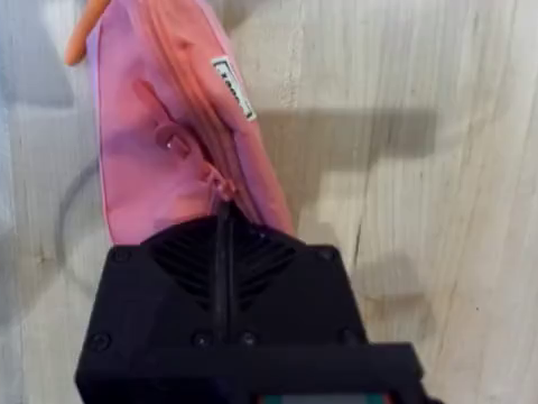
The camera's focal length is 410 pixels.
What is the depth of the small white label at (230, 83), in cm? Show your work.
Real size ~ 3.2 cm
Endpoints: (218, 58), (249, 120)
Size in pixels = sqrt((249 - 218)**2 + (120 - 58)**2) = 69 px
Depth = focal length * real size / size in pixels = 410 * 3.2 / 69 = 19.0 cm
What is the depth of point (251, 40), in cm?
24.3
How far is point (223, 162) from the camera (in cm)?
18.3
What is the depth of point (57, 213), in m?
0.273
